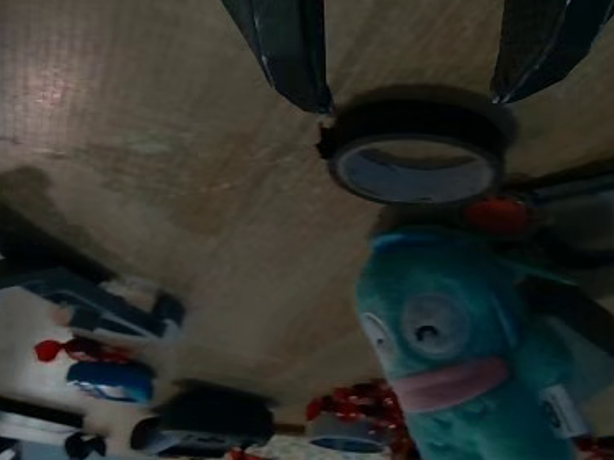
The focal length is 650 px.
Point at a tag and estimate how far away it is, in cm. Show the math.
Pixel: (568, 423)
Opposite edges: (549, 386), (574, 436)
Size in the image = √((574 - 549)² + (436 - 386)²) = 56 px
Actual size ≈ 2.0 cm
Distance = focal length · actual size / size in the image = 650 · 2.0 / 56 = 23.2 cm
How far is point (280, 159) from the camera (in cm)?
24.8
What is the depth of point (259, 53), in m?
0.087
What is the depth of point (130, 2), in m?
0.182
